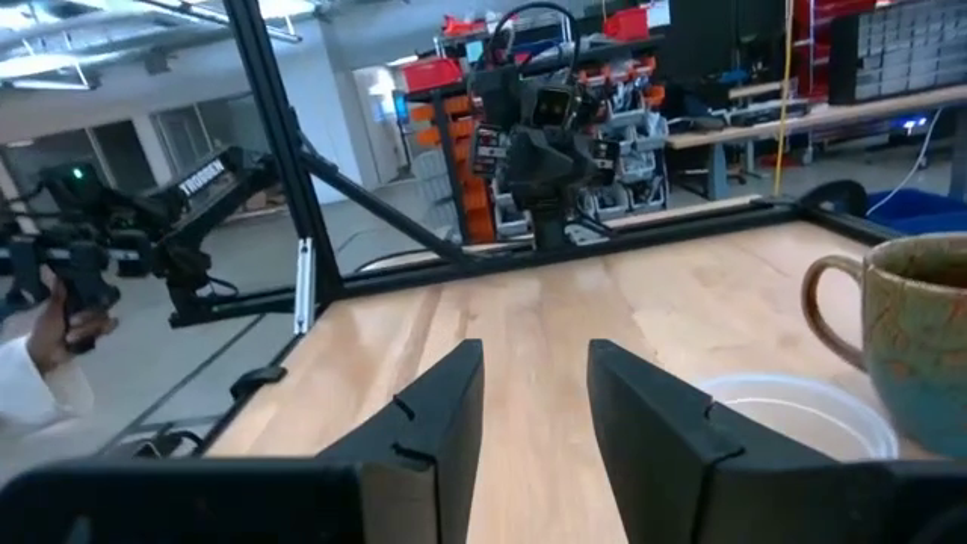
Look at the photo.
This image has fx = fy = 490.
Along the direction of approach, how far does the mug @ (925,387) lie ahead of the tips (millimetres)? 128
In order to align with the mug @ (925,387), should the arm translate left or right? right
